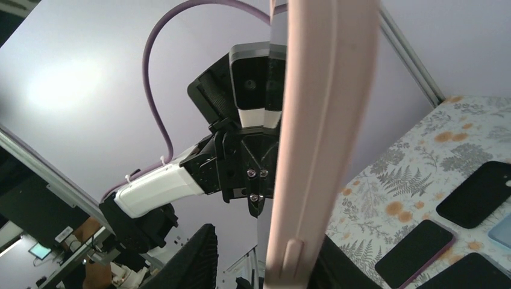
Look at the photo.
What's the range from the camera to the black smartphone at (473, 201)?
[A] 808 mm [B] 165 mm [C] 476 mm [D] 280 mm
[C] 476 mm
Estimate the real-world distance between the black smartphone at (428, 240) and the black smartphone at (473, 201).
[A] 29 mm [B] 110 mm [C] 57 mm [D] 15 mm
[B] 110 mm
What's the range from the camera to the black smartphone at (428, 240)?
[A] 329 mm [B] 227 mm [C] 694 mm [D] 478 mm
[D] 478 mm
